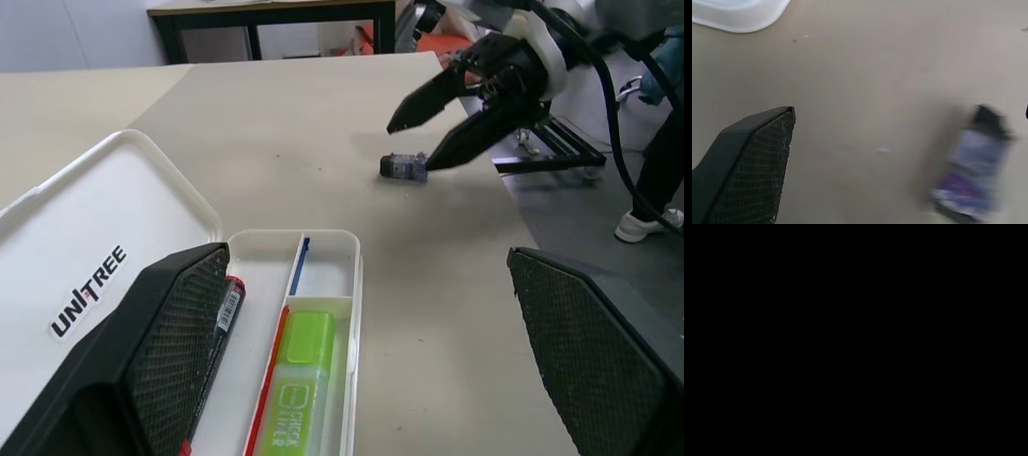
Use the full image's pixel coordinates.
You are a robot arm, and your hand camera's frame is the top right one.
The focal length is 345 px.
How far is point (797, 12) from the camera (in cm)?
18.5
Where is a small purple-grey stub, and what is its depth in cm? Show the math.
Pixel: (970, 165)
Edge pixels: (950, 154), (997, 178)
Size in pixels = √((997 - 950)² + (178 - 154)²) = 53 px
Physical size ≈ 2.0 cm
Distance from the camera = focal length · physical size / size in pixels = 345 · 2.0 / 53 = 13.0 cm
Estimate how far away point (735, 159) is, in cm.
6.7
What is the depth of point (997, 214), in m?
0.12
